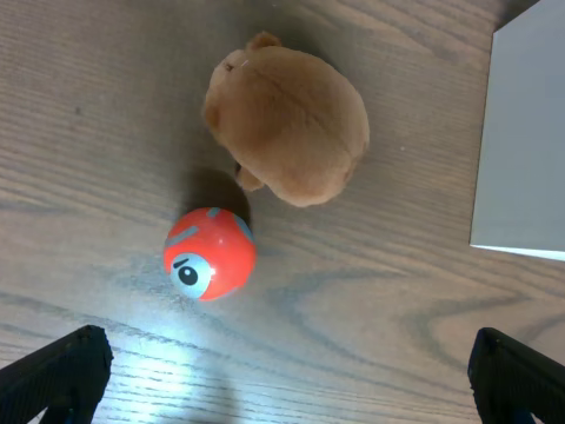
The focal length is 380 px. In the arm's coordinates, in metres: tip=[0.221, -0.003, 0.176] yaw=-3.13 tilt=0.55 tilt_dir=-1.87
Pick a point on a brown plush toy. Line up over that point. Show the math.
Brown plush toy: at (288, 124)
Where the gripper would land: (238, 282)
Error right in the picture: about 0.024 m
Error up in the picture: about 0.090 m
Picture right, in the arm's axes = (cos(yaw), sin(yaw)) = (cos(-3.13), sin(-3.13)) = (-1.000, -0.012)
Picture up, in the arm's axes = (-sin(yaw), cos(yaw)) = (0.012, -1.000)
Move = error right * picture right + error up * picture up = 0.024 * (-1.000, -0.012) + 0.090 * (0.012, -1.000) = (-0.023, -0.090) m
New position = tip + move = (0.221, -0.003) + (-0.023, -0.090) = (0.198, -0.093) m
Length of the move = sqrt((-0.023)^2 + (-0.090)^2) = 0.093 m
Already lined up (within 0.02 m)? 0.093 >= 0.02, so no
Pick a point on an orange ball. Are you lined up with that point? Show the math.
Orange ball: at (211, 254)
Where the gripper would land: (238, 282)
Error right in the picture: about -0.017 m
Error up in the picture: about 0.016 m
Picture right, in the arm's axes = (cos(yaw), sin(yaw)) = (cos(-3.13), sin(-3.13)) = (-1.000, -0.012)
Picture up, in the arm's axes = (-sin(yaw), cos(yaw)) = (0.012, -1.000)
Move = error right * picture right + error up * picture up = -0.017 * (-1.000, -0.012) + 0.016 * (0.012, -1.000) = (0.017, -0.016) m
New position = tip + move = (0.221, -0.003) + (0.017, -0.016) = (0.238, -0.019) m
Length of the move = sqrt(0.017^2 + (-0.016)^2) = 0.023 m
Lined up (within 0.02 m)? 0.023 >= 0.02, so no
